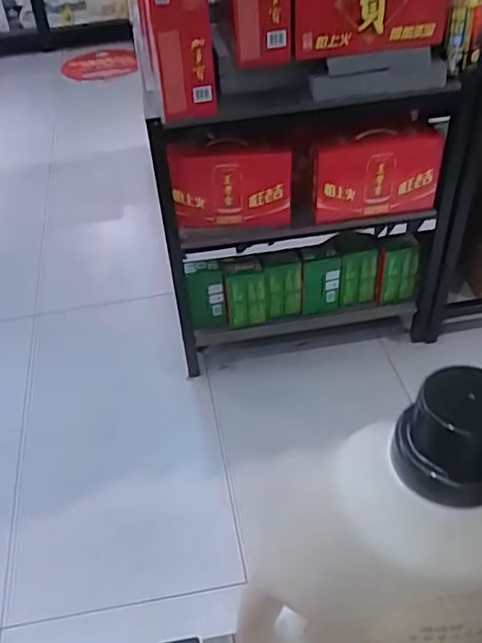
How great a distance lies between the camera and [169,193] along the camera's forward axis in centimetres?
156.3

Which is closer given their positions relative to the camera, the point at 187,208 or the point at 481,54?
the point at 481,54

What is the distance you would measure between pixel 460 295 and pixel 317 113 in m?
0.900

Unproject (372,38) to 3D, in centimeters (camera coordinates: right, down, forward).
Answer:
(27.4, -58.8, 132.5)

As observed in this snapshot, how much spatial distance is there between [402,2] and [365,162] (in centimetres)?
34.6

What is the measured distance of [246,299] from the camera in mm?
1759

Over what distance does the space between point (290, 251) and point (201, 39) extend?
0.592 metres

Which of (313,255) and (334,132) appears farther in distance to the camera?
(313,255)

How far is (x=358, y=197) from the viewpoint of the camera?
5.159ft

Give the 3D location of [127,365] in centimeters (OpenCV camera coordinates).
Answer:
(-41.8, 16.3, 220.0)

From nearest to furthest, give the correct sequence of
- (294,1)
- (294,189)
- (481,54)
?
(294,1) < (481,54) < (294,189)

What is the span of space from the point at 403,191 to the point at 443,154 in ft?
0.410

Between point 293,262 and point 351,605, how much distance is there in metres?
1.415

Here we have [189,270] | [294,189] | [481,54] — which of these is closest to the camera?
[481,54]

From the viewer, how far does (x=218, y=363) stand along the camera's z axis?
1934 millimetres

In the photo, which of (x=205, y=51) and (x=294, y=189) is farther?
(x=294, y=189)

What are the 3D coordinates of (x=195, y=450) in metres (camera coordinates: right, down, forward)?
(-0.143, 0.400, 1.841)

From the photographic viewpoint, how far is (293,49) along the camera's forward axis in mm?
1298

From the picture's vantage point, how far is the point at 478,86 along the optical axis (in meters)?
1.409

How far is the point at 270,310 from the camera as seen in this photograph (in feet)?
6.092

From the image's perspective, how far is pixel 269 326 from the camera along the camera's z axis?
1867 mm

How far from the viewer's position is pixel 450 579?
0.304 meters

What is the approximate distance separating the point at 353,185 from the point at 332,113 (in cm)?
19.9
